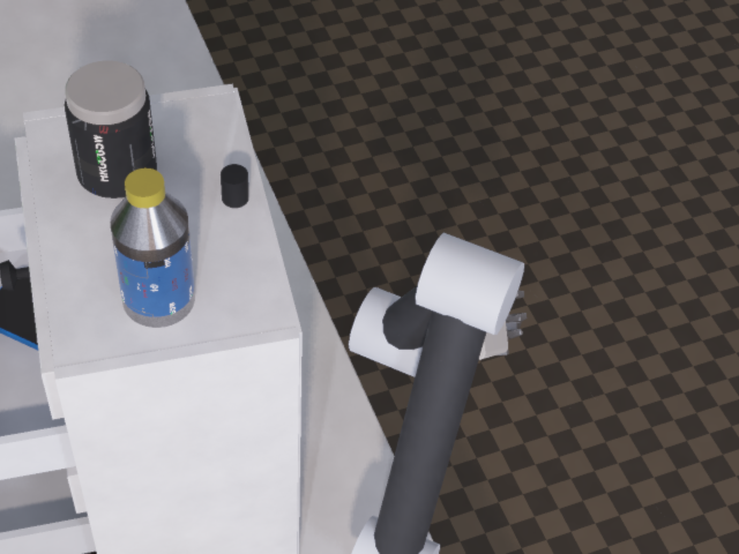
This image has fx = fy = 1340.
### does the camera sit more than 50 cm from the jar at (x=109, y=126)
(Y/N)
Y

### What is the distance between the camera and the bottle at (x=152, y=252), in cm? Leave out the unit.
103

### Which has the larger distance to the camera, the surface at (x=65, y=495) or the surface at (x=476, y=283)?
surface at (x=65, y=495)

### What depth would a depth sensor at the camera report for the surface at (x=480, y=234), in cm? Leave out the unit.
271

### I'd like the distance from the camera to the surface at (x=162, y=534). Give it in cm. Leave out the unit.
131

